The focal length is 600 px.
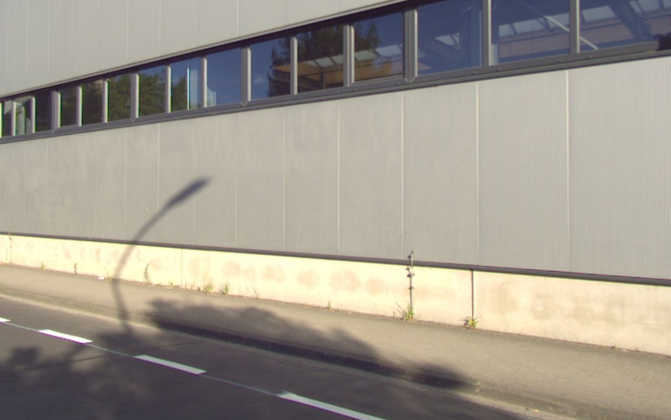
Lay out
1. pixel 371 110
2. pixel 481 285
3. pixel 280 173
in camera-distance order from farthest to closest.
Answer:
pixel 280 173 > pixel 371 110 > pixel 481 285

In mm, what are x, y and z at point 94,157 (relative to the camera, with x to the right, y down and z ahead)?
(-5045, -1048, 11872)

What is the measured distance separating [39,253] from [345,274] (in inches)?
327

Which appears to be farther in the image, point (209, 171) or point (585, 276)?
point (209, 171)

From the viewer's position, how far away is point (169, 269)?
35.0 feet

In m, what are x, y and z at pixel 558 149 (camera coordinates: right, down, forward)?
(2.45, -0.67, 7.13)

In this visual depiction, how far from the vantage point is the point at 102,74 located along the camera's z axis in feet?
38.6

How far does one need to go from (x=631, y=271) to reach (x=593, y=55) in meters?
2.29

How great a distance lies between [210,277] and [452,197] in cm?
446

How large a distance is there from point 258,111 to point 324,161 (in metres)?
1.51

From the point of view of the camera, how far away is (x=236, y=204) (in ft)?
32.0

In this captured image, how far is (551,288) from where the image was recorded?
7234mm

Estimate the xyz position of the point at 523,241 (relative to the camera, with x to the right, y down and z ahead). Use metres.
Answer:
(2.13, 0.35, 7.37)

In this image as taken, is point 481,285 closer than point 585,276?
No

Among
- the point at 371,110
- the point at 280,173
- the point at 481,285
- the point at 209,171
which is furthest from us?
the point at 209,171

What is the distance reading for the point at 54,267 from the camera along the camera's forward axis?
12735mm

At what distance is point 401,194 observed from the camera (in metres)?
8.18

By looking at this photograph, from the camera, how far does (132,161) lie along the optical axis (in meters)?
11.2

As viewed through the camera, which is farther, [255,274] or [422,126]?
[255,274]

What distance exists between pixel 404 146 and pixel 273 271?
9.34ft

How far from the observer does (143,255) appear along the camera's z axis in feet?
36.3

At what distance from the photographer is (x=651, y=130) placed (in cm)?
669

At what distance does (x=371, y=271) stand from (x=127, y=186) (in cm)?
554
